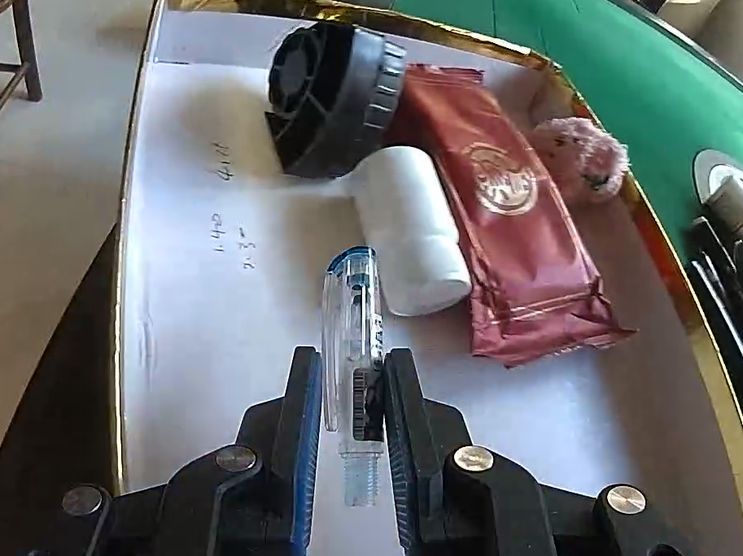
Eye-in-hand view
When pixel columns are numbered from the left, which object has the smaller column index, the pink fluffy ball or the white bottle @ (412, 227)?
The white bottle.
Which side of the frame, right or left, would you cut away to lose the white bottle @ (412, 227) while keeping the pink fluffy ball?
Left.
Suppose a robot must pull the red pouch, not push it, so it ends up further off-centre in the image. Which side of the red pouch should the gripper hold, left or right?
Right.
